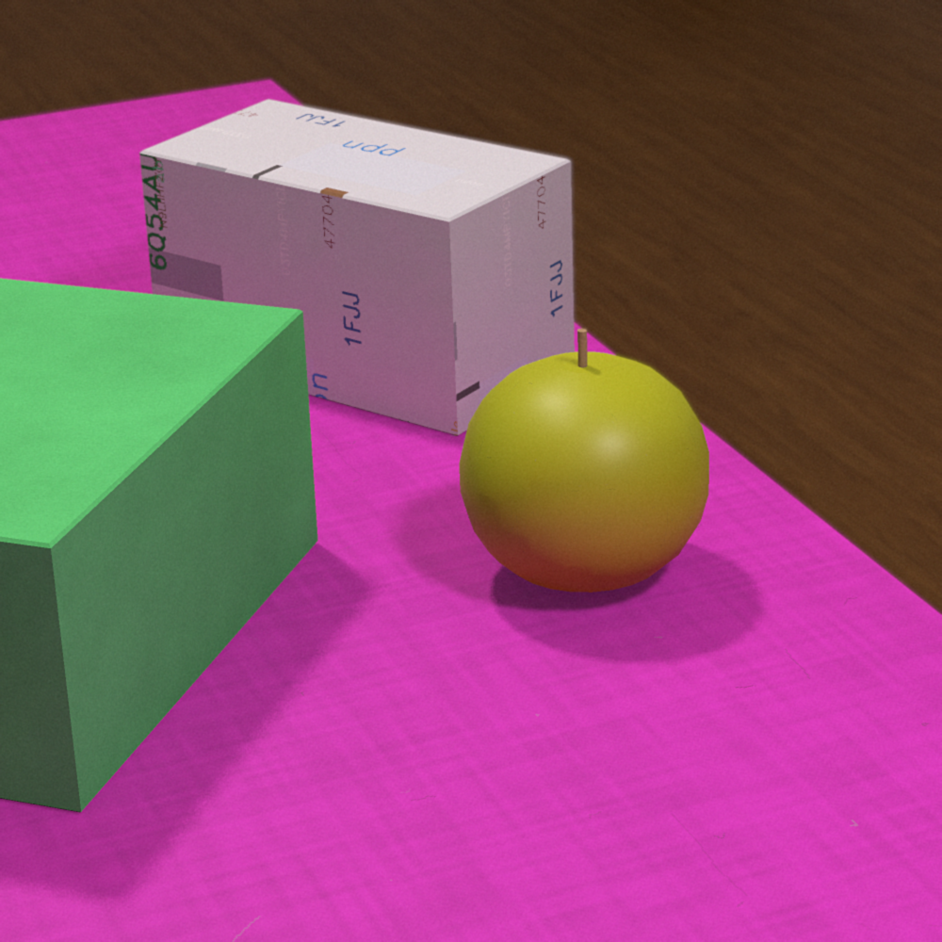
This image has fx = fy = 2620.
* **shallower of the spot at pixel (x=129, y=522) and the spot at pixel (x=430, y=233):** the spot at pixel (x=129, y=522)
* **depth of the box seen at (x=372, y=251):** 0.80 m
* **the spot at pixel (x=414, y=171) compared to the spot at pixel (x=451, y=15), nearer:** the spot at pixel (x=414, y=171)
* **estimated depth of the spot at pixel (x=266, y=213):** 0.82 m
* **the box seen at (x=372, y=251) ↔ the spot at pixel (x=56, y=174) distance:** 0.28 m
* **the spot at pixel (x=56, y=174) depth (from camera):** 1.04 m
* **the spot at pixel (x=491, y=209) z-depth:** 0.79 m
